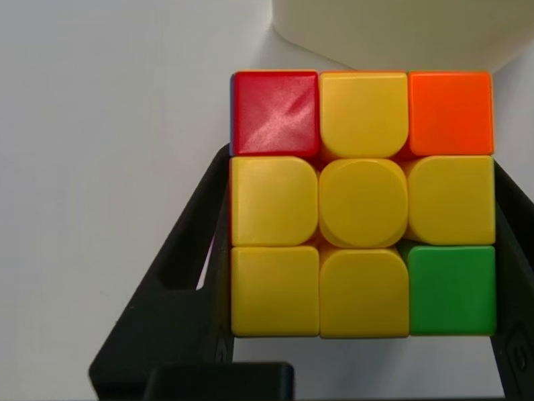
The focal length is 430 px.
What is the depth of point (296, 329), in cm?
9.5
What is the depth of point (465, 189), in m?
0.097
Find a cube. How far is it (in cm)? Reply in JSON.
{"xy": [274, 272], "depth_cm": 9.5}
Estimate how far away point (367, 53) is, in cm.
17.2
